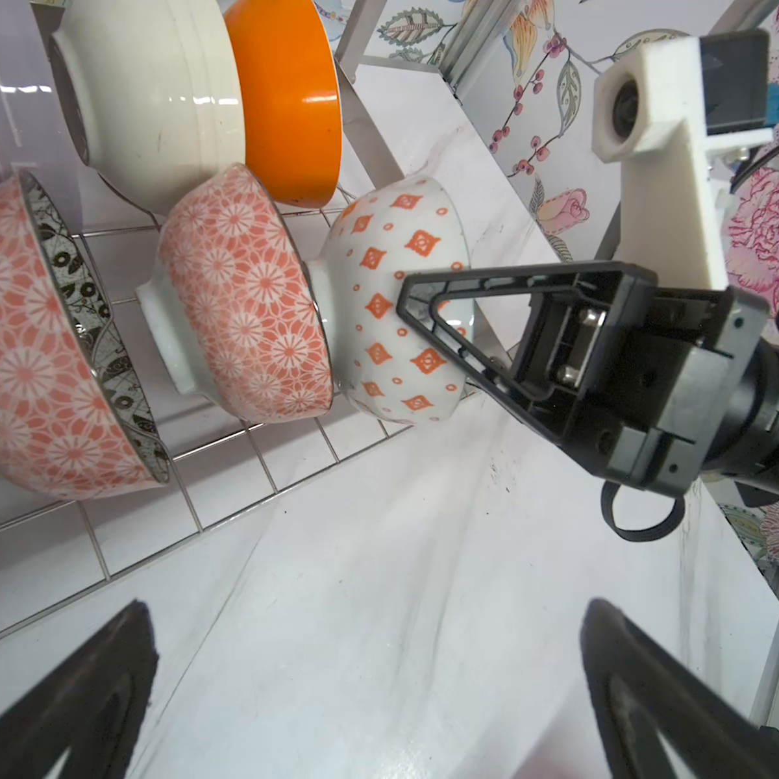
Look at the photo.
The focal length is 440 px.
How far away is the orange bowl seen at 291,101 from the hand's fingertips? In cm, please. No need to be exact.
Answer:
Approximately 24 cm.
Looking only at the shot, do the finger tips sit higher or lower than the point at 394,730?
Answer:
The finger tips are higher in the shot.
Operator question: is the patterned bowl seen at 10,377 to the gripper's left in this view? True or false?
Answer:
True.
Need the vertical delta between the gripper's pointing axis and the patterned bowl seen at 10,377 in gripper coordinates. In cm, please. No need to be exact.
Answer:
4 cm up in the tool frame.
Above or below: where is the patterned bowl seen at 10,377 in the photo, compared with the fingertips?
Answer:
The patterned bowl seen at 10,377 appears above the fingertips in the photo.
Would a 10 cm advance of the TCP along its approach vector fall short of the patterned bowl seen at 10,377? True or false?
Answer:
False.
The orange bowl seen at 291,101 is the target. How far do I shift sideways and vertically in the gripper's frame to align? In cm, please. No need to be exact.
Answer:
Shift 4 cm left and 11 cm up.
